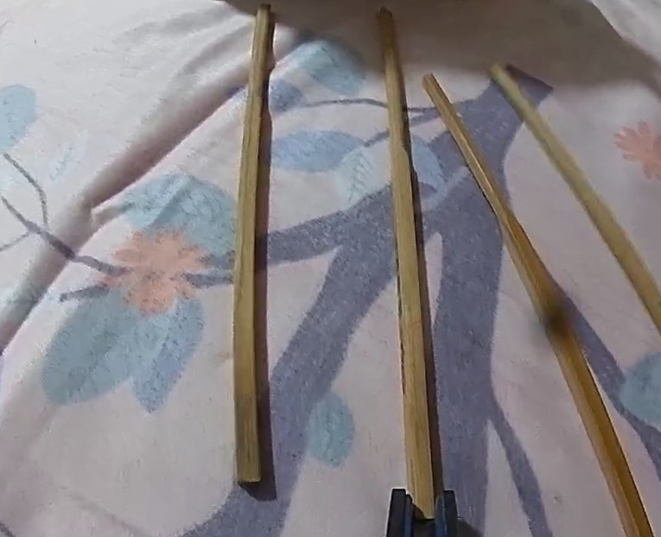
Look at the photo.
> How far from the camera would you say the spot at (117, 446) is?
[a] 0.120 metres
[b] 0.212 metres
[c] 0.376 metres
[a] 0.120 metres
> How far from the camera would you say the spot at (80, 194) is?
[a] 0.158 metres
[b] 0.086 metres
[a] 0.158 metres
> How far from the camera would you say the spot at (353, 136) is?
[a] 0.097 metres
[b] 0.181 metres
[b] 0.181 metres
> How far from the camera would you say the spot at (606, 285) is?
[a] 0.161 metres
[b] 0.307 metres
[a] 0.161 metres
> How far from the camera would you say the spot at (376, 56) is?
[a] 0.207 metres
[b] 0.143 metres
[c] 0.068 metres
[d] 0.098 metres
[a] 0.207 metres
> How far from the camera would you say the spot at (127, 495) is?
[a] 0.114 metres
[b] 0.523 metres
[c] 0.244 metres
[a] 0.114 metres
